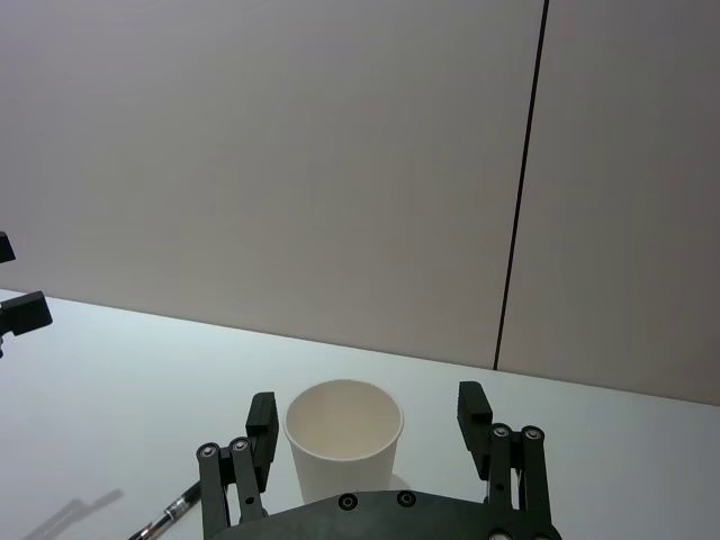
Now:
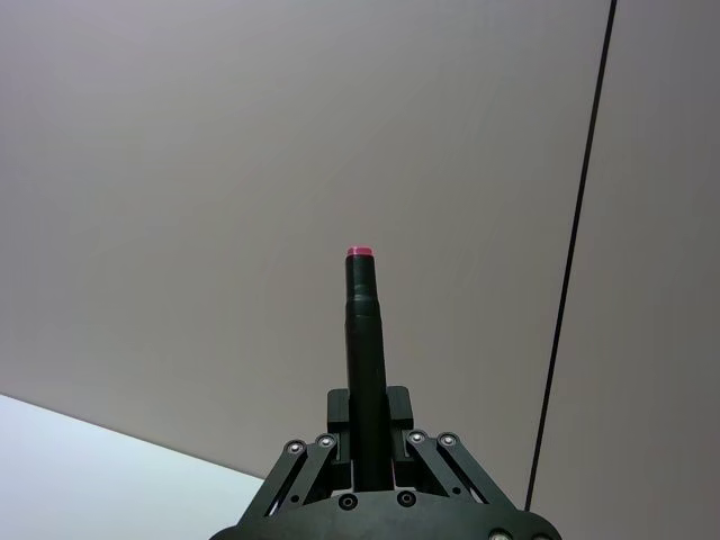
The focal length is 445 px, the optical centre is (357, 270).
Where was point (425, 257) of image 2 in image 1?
[404, 150]
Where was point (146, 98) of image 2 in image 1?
[134, 25]
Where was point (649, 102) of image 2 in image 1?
out of view
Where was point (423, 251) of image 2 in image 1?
[402, 145]
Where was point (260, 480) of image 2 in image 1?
[293, 340]
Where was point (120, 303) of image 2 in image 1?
[151, 216]
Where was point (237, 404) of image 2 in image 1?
[266, 286]
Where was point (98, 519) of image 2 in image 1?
[181, 377]
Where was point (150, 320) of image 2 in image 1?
[179, 227]
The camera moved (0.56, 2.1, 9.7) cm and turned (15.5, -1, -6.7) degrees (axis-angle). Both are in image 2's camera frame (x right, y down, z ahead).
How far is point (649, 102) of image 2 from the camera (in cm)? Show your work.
In image 1: out of view, so can't triangulate
Estimated depth ~ 32.5 cm
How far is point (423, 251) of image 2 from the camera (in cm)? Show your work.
In image 1: (402, 145)
Lens distortion: small
With the camera's turn undone = (402, 145) rotated by (-15.5, 1, 6.7) degrees = (415, 274)
Shift in y = 274 - 251 = 23 px
Pixels from centre = 274 - 270 = 4 px
Depth = (focal length * move down - pixels from centre * move ahead) / shift = (445 * 2.1 - 4 * 9.7) / 23 = (934.5 - 38.8) / 23 = 895.7 / 23 = 38.9 cm
